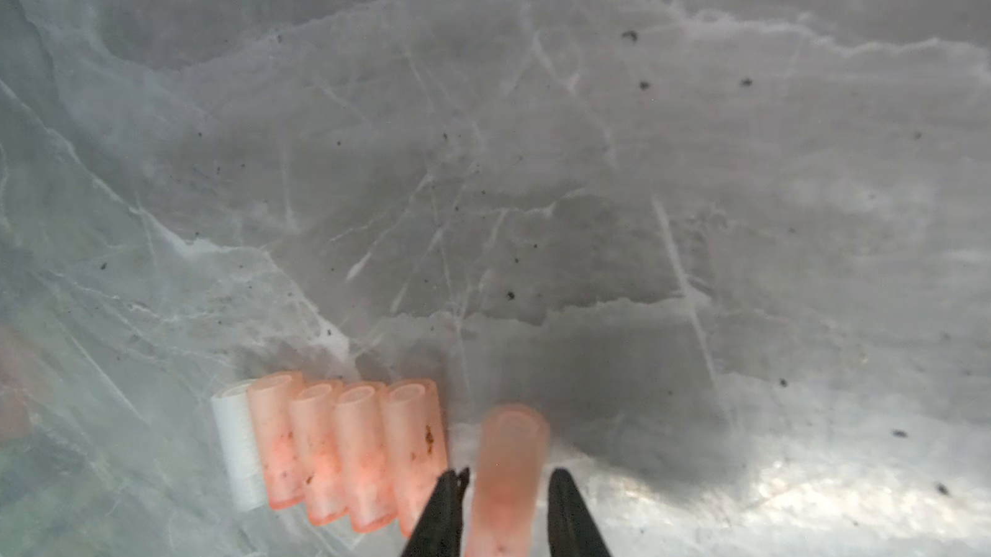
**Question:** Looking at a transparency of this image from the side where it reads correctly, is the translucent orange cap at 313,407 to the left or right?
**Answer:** left

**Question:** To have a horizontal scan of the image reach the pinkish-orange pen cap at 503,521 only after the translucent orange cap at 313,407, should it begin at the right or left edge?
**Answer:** left

